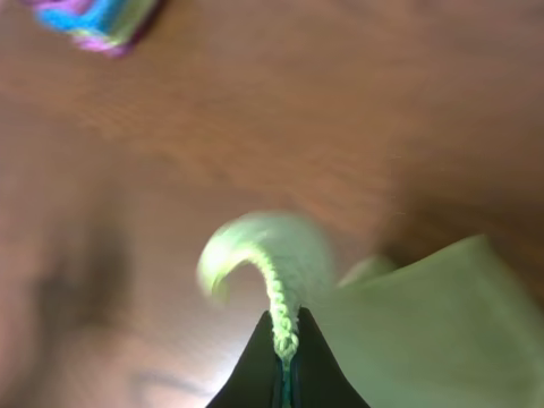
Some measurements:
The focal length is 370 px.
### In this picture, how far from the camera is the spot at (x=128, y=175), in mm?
450 millimeters

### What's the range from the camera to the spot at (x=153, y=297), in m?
0.386 meters

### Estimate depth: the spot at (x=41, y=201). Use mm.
501 millimeters

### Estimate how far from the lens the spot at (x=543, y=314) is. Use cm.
25.2 centimeters

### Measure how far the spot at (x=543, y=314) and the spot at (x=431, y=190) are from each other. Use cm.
11.8 centimeters

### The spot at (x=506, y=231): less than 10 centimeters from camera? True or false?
False

